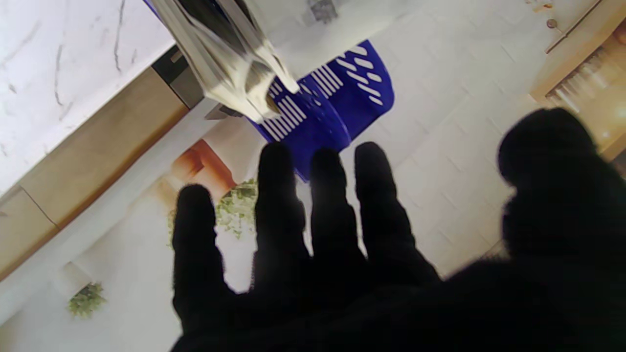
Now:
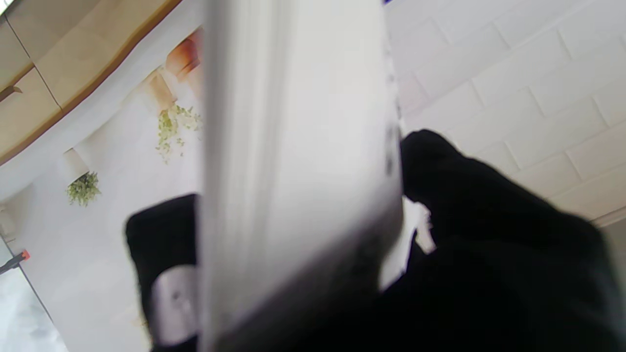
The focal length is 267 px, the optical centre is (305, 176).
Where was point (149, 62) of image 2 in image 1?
[154, 172]
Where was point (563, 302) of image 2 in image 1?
on the gripper
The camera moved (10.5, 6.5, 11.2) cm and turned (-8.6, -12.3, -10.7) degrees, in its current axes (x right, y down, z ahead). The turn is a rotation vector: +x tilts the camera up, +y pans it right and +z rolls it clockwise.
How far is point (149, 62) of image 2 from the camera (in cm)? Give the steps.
Same point in image 1: (154, 172)
Lens distortion: small
With the camera's turn undone = (154, 172) rotated by (8.6, 12.3, 10.7) degrees = (227, 113)
Shift in x = 227 - 149 = 78 px
Pixels from centre = 227 - 305 = -78 px
Depth = (focal length * move right - pixels from centre * move ahead) / shift = (267 * 10.5 - (-78) * 11.2) / 78 = (2803.5 - (-873.6)) / 78 = 3677.1 / 78 = 47.1 cm
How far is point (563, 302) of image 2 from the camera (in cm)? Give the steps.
Same point in image 1: it moves with the camera, so can't triangulate
Estimated depth: about 4.5 cm
